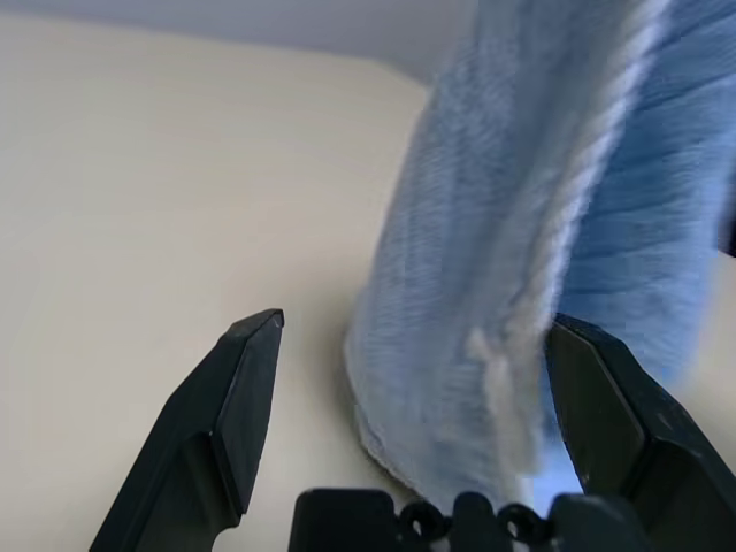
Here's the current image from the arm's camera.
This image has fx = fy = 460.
Depth estimate for point (161, 511), please. Measure in meters. Just the number.
=> 0.062
Identify the one closer to the camera: point (665, 439) or point (623, 41).
=> point (665, 439)
What is the distance between the camera and point (637, 327) in meters? Just the number.
=> 0.161
distance from camera to point (696, 383) in meters? Just the number.
=> 0.331
Work out how far point (717, 504) is from the camera's viewpoint. Measure in meters. Just the number.
=> 0.064
How far does point (232, 445) lie from the point of view of this shot in meters? Just the number.
=> 0.079
